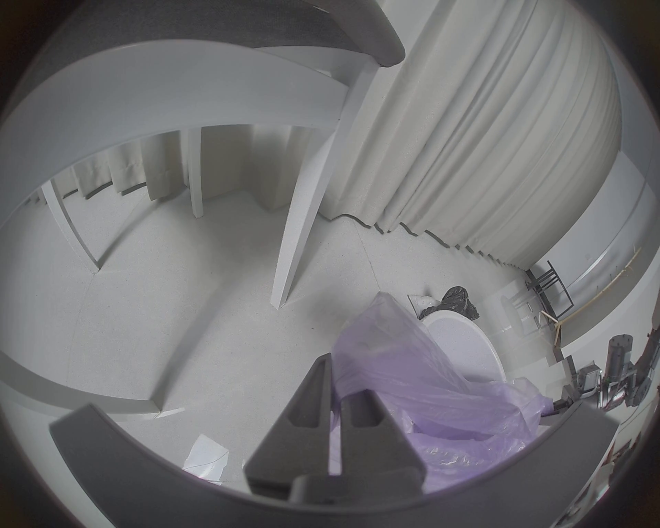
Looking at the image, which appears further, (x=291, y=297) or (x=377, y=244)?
(x=377, y=244)

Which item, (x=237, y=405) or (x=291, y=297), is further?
(x=291, y=297)

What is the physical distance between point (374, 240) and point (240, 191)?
0.549 m

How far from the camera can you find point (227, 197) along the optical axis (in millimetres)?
540

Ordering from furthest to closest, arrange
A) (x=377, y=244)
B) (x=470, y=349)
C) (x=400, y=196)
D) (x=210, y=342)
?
(x=377, y=244) > (x=400, y=196) > (x=210, y=342) > (x=470, y=349)

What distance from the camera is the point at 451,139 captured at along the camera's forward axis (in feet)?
1.443

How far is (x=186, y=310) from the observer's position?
0.304 meters

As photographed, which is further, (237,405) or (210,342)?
(210,342)

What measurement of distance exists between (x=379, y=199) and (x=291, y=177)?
316 millimetres

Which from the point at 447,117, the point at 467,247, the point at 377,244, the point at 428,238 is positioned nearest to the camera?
the point at 447,117

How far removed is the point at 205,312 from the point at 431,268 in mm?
847

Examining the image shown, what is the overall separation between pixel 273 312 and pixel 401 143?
23.67 inches

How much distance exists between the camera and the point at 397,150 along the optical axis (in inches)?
19.04

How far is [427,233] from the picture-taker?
0.946 meters

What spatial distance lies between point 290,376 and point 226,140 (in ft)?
1.998

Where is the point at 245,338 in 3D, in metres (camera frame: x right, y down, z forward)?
(-0.169, 0.147, 0.320)

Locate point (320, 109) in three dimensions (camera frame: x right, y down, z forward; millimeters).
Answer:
(-7, -112, 103)

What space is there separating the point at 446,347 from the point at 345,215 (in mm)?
603

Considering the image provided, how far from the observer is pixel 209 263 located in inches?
15.27

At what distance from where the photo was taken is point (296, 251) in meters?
0.251

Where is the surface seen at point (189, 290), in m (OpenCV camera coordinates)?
(-0.312, 0.057, 0.329)

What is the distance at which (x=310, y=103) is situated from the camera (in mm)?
92

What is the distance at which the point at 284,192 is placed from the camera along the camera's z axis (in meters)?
0.568
